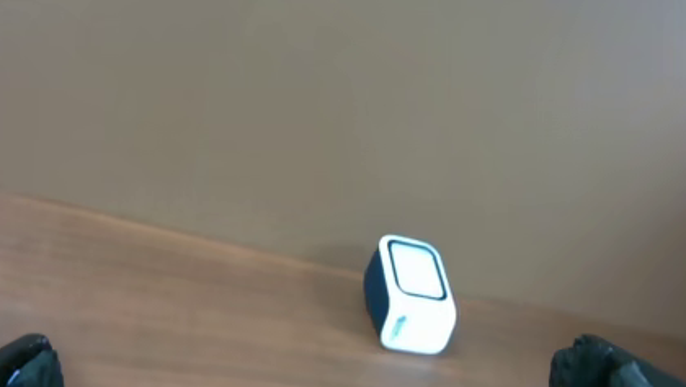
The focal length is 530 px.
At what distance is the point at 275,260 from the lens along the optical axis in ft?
2.293

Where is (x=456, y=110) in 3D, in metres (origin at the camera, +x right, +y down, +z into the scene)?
(0.141, -0.105, 0.669)

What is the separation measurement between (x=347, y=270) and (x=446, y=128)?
0.774 ft

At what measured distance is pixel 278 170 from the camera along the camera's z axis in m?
0.665

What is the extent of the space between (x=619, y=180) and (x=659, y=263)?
0.618ft

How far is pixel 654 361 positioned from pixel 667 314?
4.22 inches

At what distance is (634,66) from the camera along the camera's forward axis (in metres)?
0.681

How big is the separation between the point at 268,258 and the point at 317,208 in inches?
3.62

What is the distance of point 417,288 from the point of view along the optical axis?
0.630m

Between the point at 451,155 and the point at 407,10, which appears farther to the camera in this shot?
the point at 451,155

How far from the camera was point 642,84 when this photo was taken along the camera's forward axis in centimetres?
69.6

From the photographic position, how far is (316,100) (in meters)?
0.630

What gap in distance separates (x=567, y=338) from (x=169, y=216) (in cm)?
59.7

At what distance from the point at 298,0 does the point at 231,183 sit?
0.237 metres

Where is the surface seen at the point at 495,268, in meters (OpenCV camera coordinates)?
(0.225, 0.111, 0.801)

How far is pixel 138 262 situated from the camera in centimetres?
58.6

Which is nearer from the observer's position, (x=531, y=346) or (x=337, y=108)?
(x=337, y=108)

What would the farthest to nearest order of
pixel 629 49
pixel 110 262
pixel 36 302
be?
pixel 629 49 > pixel 110 262 > pixel 36 302

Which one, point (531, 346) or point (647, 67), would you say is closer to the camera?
point (647, 67)

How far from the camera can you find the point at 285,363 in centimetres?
53.6

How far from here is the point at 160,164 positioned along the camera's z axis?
634mm

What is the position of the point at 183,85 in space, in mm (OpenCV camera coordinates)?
(-183, -123, 594)

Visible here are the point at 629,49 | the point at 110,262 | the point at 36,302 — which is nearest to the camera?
the point at 36,302
